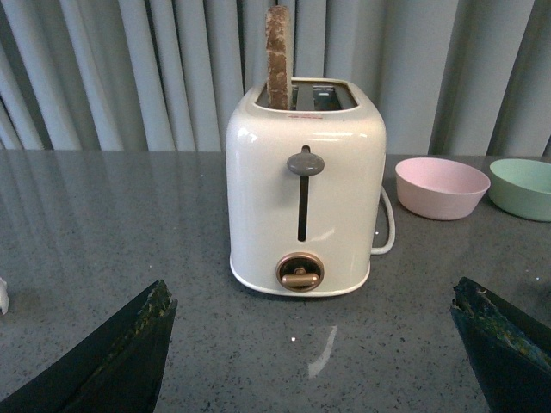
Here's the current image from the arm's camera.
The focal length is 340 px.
how far forward must the claw go to be level with the toaster at (305, 165)
Answer: About 12.2 cm
Along the approach direction, how far must the gripper still advance to reach the bread slice at (278, 19)?
Answer: About 24.5 cm
gripper axis vs the bread slice at (278, 19): inside 4.8 cm? (Y/N)
Answer: N
am I lined up on the toaster at (305, 165) to within 3 cm
(Y/N)
Answer: Y
